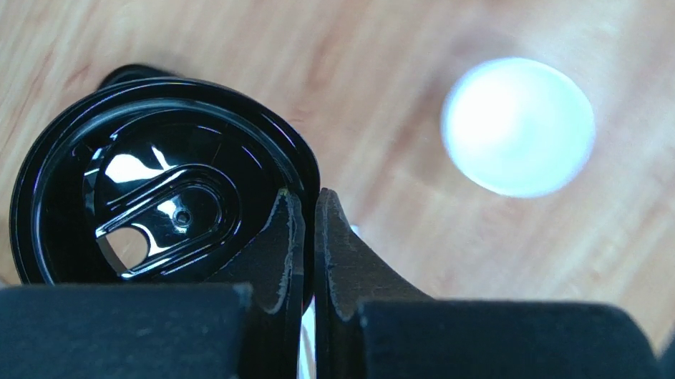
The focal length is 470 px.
The width across the pale blurred disc located at (517, 127) works out to 0.097 metres.
The straight-line distance between the round black lid located at (161, 194) and the pale blurred disc located at (517, 127) is 0.241 metres.
Between the pale blurred disc located at (517, 127) and the round black lid located at (161, 194), the greater distance from the camera belongs to the pale blurred disc.
